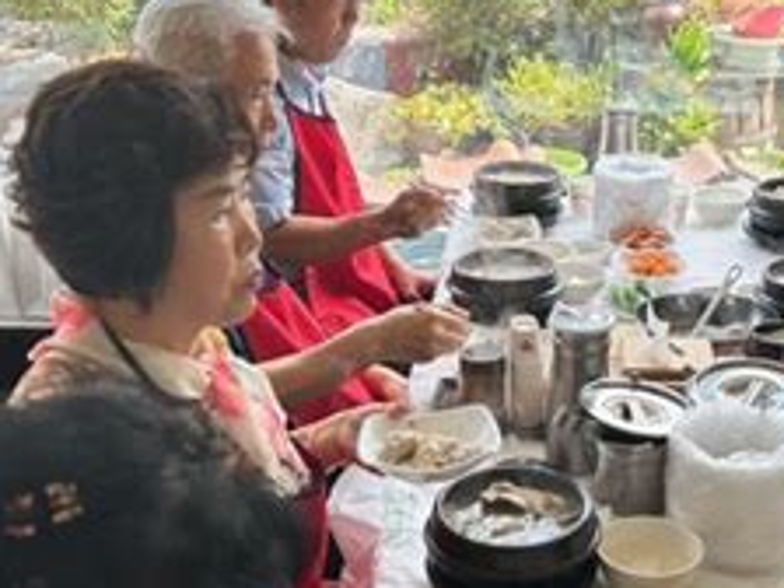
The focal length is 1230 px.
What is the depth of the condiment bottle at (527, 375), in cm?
191.1
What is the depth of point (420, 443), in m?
1.90
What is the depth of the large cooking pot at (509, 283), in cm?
234.0
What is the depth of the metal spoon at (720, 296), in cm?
227.9
